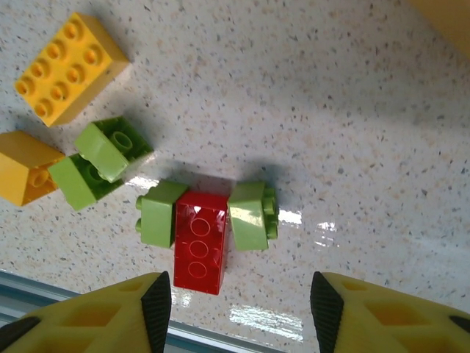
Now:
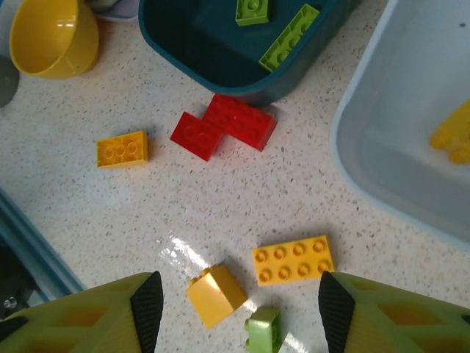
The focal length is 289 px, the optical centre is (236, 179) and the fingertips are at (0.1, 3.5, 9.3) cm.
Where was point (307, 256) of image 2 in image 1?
[70, 54]
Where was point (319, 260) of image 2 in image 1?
[85, 51]
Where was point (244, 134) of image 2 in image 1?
out of view
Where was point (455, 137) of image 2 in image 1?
out of view
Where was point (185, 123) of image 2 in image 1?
out of view
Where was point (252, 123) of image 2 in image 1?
out of view
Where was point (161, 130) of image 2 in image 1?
out of view
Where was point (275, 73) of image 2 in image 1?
out of view
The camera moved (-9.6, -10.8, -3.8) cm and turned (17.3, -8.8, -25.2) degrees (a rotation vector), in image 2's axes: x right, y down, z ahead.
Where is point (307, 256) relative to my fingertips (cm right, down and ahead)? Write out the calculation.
Match in image 1: (70, 54)
Lens distortion: small
With the camera's turn undone = (70, 54) rotated by (-17.3, 8.8, 25.2) degrees = (176, 110)
Shift in y = 110 - 256 = -146 px
Pixels from centre = 110 - 179 = -69 px
Depth = (focal length * move down - pixels from centre * move ahead) / shift = (289 * (-10.8) - (-69) * (-3.8)) / (-146) = (-3121.2 - 262.2) / (-146) = -3383.4 / (-146) = 23.2 cm
Right of the camera: about 5.8 cm
Down from the camera: about 6.3 cm
From the fingertips = (right, down, depth) - fingertips = (5.8, 6.3, 23.2) - (0.1, 3.5, 9.3) = (5.7, 2.8, 13.9) cm
Would closing now pinch that exact spot? no
